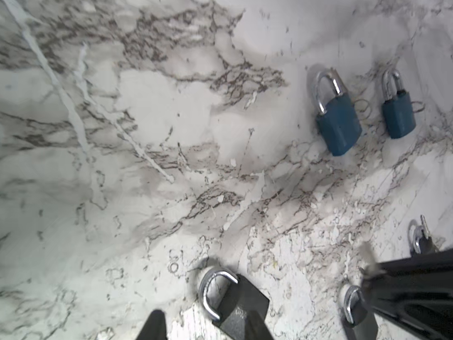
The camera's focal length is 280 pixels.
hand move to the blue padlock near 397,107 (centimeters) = 18.9 right, 1.6 up, 19.9 forward
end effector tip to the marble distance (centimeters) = 9.8
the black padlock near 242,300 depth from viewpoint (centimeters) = 16.7
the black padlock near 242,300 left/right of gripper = right
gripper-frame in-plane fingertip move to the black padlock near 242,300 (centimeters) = 2.5 right, 5.3 down
